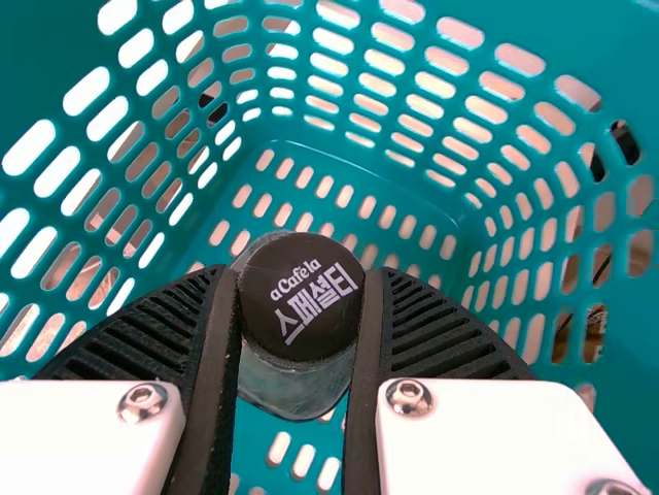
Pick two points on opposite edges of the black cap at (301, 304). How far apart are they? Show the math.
True span ≈ 3.8 cm
Edge pixels: (301, 233), (301, 362)
Span in pixels = 362 - 233 = 129 px
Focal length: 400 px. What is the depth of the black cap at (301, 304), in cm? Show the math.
Depth = focal length × true span / span in pixels = 400 × 3.8 / 129 = 11.8 cm
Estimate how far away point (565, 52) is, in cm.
19.1
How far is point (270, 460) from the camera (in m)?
0.254
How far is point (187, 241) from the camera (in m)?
0.289
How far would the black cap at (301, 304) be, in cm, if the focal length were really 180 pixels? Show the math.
Depth = focal length × true span / span in pixels = 180 × 3.8 / 129 = 5.3 cm
